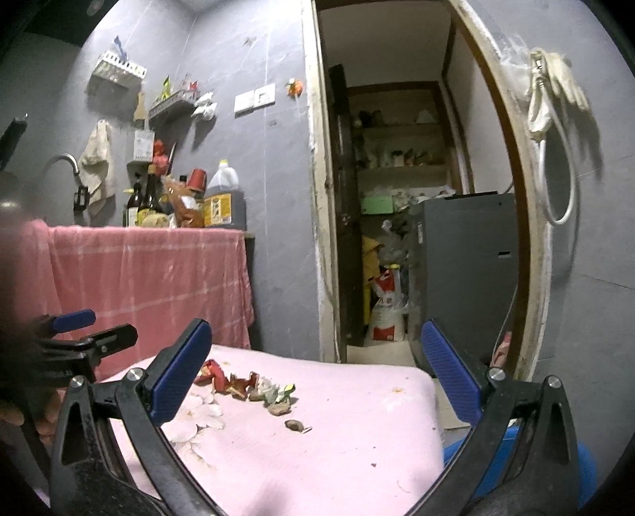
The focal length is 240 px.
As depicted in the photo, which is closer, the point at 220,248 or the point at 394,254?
the point at 220,248

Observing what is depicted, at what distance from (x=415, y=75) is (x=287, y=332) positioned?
7.389ft

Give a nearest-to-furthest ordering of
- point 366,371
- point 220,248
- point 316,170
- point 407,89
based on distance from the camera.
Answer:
1. point 366,371
2. point 220,248
3. point 316,170
4. point 407,89

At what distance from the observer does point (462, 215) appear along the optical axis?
0.908 metres

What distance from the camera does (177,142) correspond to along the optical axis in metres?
0.898

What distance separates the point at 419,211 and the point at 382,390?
0.939 meters

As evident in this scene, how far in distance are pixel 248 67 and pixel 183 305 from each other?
0.934 m

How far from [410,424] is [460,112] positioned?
1.988 metres

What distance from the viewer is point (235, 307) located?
0.651 m

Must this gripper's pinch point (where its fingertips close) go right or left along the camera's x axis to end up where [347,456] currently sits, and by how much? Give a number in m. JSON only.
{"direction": "right", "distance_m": 0.030}

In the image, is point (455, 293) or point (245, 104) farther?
point (455, 293)

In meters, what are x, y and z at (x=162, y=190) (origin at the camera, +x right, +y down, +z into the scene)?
(-0.565, -0.232, 0.773)

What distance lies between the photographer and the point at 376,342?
5.008 ft

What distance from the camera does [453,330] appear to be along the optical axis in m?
0.939

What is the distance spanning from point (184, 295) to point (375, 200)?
1.566 metres

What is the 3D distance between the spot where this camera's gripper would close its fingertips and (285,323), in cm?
67.8

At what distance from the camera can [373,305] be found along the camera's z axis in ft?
5.316

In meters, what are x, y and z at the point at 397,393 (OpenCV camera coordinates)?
(0.105, 0.175, 0.253)

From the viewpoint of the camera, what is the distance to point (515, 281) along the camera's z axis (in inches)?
32.97

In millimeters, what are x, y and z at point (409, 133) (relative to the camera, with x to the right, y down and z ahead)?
(825, -1012, 1788)

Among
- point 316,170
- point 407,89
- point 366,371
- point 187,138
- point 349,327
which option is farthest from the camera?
point 407,89

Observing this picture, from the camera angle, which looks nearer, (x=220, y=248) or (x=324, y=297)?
(x=220, y=248)

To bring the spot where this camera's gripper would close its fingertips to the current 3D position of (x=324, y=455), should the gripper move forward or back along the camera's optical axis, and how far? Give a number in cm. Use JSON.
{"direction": "forward", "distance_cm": 3.6}

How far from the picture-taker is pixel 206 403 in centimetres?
25.0

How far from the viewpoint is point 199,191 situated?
31.84 inches

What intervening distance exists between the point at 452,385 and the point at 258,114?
36.13 inches

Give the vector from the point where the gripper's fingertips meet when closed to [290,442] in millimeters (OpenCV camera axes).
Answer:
(-24, 153, 58)
